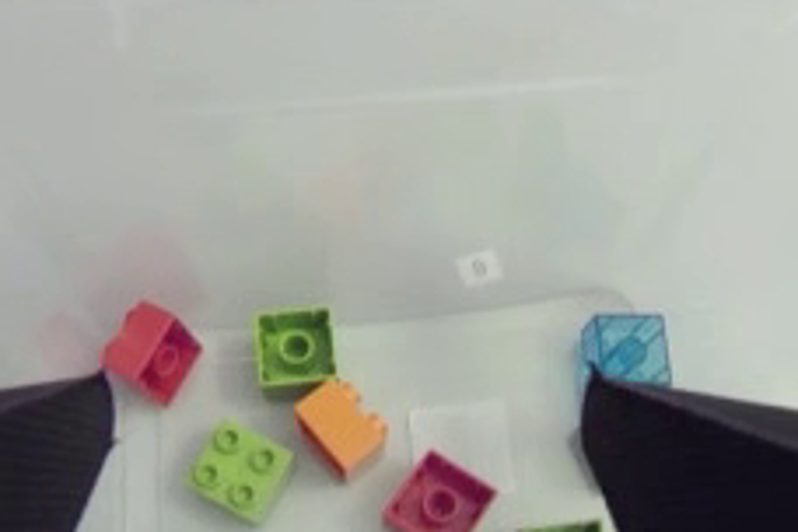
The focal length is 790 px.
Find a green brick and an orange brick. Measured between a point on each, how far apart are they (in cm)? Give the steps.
Green brick: pixel (243, 470), depth ≈ 28.9 cm
Orange brick: pixel (344, 428), depth ≈ 28.6 cm
Gap across the image ≈ 4.3 cm
Depth gap = 28.9 - 28.6 = 0.3 cm
Total distance = √(gap across the image² + depth gap²) = √(4.3² + 0.3²) = 4.3 cm
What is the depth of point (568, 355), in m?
0.33
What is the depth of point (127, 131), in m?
0.24
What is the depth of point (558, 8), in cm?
21.5
